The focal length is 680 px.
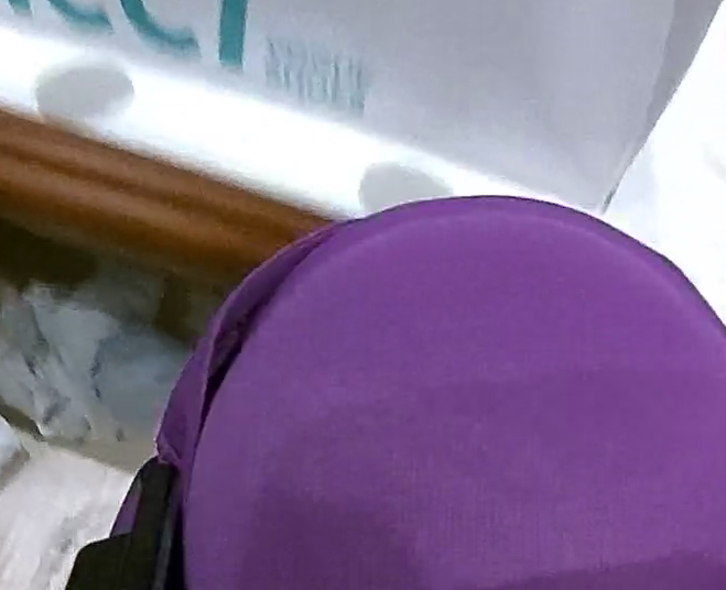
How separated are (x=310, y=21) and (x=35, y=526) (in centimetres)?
29.3

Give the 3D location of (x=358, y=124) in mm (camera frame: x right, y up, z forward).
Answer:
(0, 53, 208)

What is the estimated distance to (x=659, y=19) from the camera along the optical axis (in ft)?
0.510

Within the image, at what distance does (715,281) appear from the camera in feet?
0.702

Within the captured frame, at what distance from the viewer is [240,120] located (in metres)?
0.200

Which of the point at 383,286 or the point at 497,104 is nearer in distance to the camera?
the point at 383,286

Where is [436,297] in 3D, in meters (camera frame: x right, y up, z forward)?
(0.011, 0.000, 0.102)

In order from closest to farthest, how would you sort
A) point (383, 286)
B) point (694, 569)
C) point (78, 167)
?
point (694, 569)
point (383, 286)
point (78, 167)

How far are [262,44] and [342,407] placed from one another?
5.40 inches

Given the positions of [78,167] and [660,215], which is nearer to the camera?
[78,167]

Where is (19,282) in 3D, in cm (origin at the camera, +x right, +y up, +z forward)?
(-21.8, 0.9, 39.3)

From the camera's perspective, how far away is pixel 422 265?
0.344 ft

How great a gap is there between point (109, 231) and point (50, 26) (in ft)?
0.271

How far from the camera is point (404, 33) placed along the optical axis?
17.9cm

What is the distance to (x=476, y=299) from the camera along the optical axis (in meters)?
0.102

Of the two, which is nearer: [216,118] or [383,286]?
[383,286]

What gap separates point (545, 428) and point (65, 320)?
1.041ft

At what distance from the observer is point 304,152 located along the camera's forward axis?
0.198m

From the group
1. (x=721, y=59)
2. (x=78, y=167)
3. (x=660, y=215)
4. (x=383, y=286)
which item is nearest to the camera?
(x=383, y=286)

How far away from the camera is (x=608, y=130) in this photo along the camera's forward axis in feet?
0.615

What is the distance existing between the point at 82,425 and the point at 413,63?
0.879ft

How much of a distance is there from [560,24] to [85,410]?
11.71 inches

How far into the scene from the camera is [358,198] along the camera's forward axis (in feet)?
0.630
